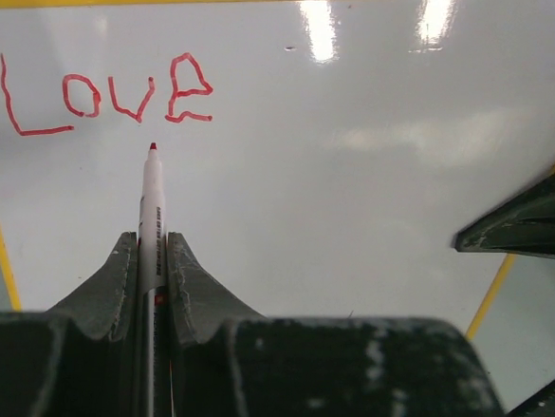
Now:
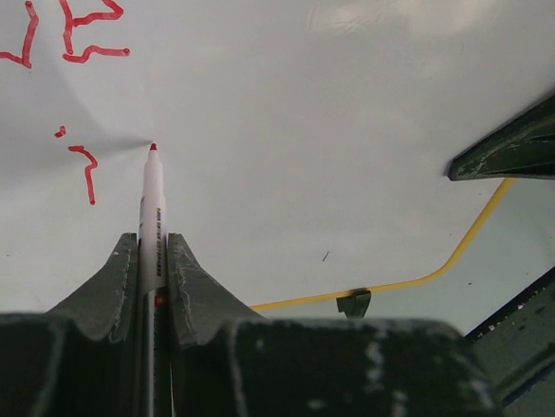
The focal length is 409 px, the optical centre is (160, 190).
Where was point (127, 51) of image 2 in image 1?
[210, 118]
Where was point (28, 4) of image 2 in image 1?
[150, 79]
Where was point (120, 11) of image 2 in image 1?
[210, 90]
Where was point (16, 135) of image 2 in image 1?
[117, 171]
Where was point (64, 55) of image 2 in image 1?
[166, 116]
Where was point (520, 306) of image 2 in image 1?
[541, 403]
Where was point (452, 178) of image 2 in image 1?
[458, 249]
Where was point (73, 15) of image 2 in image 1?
[178, 89]
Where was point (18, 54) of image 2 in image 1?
[134, 112]
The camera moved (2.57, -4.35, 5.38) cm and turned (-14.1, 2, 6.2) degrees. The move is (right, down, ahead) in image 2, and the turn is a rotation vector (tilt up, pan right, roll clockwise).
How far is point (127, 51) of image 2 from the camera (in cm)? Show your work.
Match in image 1: (210, 118)
Lens distortion: small
Without the rotation = (210, 118) rotated by (14.1, -2, -6.2) degrees = (185, 3)
Shift in x = 185 - 127 = 58 px
Pixels from centre = 185 - 160 = 25 px
Depth = (focal length * move right - pixels from centre * move ahead) / shift = (409 * 2.57 - 25 * 5.38) / 58 = (1051.13 - 134.5) / 58 = 916.63 / 58 = 15.8 cm
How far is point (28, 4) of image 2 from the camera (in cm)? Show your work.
Match in image 1: (150, 79)
Lens distortion: small
Without the rotation = (150, 79) rotated by (14.1, -2, -6.2) degrees = (115, -37)
Shift in x = 115 - 28 = 87 px
Pixels from centre = 115 - 160 = -45 px
Depth = (focal length * move right - pixels from centre * move ahead) / shift = (409 * 2.57 - (-45) * 5.38) / 87 = (1051.13 - (-242.1)) / 87 = 1293.23 / 87 = 14.9 cm
